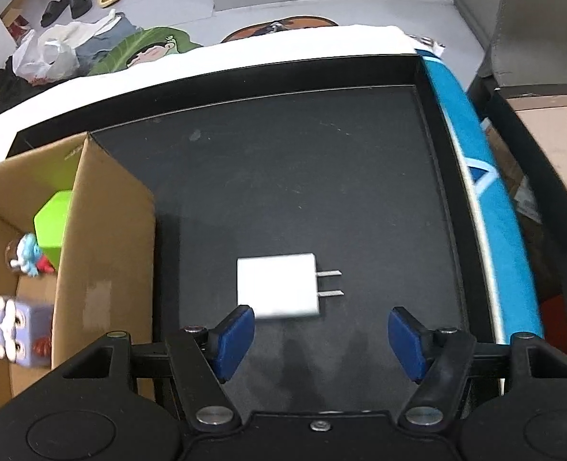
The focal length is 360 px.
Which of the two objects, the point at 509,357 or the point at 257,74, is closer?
the point at 509,357

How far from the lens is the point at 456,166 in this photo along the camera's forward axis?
8.29 inches

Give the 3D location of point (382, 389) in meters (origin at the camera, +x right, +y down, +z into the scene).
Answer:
(0.058, 0.097, 0.195)

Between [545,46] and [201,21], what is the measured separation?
1.17m

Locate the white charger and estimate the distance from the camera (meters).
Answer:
[279, 285], 0.209 meters

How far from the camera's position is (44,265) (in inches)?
9.43

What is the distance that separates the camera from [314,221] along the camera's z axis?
242 millimetres

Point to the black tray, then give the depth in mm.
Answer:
(310, 180), 254 mm

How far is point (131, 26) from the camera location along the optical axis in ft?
3.80

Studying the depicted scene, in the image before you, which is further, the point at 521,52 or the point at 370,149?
the point at 521,52

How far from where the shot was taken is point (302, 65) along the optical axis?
0.26 m

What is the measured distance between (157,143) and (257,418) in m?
0.28

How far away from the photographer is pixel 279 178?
0.26 m

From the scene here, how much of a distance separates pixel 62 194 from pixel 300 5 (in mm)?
1212

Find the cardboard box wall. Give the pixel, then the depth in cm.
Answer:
[107,256], 17.7 cm

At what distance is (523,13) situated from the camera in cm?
29.6

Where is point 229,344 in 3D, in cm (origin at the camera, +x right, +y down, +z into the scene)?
(-1.7, 3.6, 10.7)

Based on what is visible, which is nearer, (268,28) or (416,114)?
(416,114)

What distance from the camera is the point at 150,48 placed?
3.553 feet

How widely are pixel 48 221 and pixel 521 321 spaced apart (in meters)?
0.32
